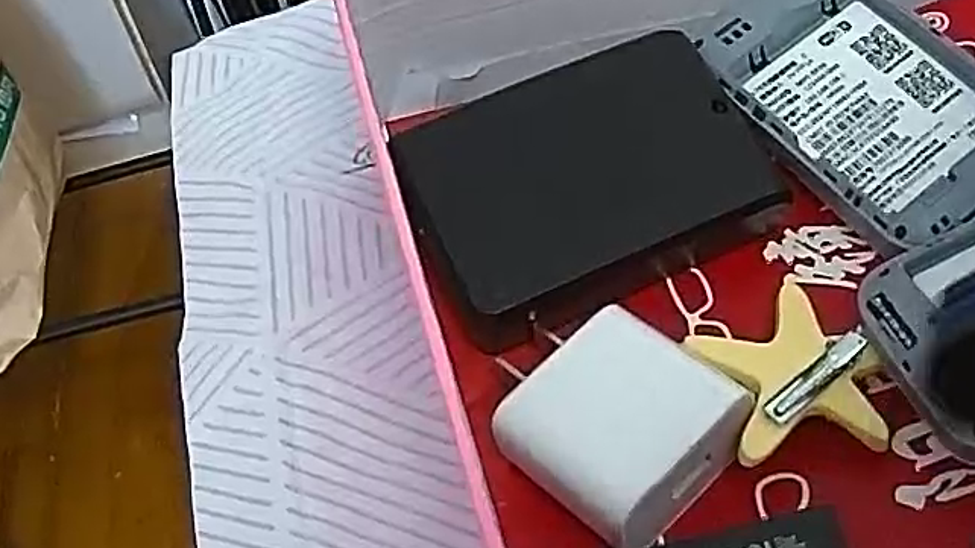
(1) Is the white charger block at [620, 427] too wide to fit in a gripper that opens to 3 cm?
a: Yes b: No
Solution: a
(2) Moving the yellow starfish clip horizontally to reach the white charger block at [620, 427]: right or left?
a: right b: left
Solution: b
